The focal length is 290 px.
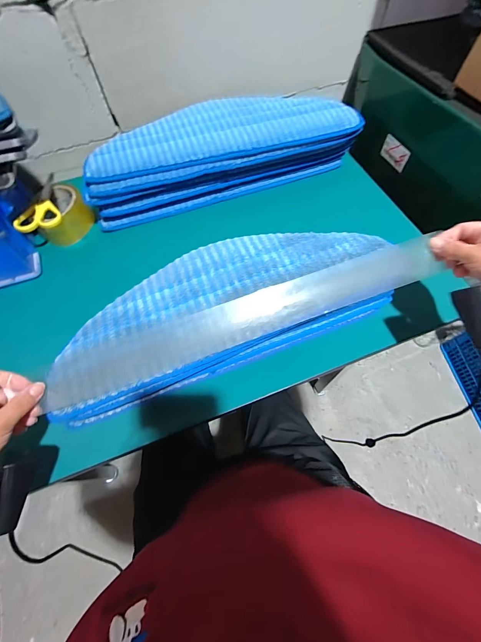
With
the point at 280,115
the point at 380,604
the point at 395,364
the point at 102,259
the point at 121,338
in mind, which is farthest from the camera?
the point at 395,364

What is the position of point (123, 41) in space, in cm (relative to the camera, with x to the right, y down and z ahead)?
(-20.1, -47.8, 48.9)

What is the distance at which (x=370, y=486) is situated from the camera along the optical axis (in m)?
0.993

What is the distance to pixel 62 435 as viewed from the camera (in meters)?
0.385

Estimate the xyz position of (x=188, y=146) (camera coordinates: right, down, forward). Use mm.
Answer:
(-93, -311, 509)

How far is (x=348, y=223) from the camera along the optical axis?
2.221ft

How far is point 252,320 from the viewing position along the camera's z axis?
0.362 metres

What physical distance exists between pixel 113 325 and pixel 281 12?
0.696m

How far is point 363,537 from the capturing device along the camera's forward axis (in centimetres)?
20.0

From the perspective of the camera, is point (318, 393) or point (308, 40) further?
point (318, 393)

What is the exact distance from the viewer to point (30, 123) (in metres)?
0.526

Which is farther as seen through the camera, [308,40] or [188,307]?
[308,40]

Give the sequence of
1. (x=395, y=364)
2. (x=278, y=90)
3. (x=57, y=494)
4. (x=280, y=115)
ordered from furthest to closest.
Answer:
(x=395, y=364), (x=57, y=494), (x=278, y=90), (x=280, y=115)

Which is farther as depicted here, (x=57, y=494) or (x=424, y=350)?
(x=424, y=350)

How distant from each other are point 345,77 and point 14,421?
902mm

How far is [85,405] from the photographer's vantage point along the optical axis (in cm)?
33.8

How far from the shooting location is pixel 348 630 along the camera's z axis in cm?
16.1

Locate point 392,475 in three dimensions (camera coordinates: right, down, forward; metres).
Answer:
(0.528, 0.538, 0.994)

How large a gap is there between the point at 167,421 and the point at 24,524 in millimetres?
926

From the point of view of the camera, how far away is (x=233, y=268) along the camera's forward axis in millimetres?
404

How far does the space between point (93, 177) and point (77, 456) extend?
43.9 cm

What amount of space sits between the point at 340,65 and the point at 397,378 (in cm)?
102.3

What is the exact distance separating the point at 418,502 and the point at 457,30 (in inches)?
51.47
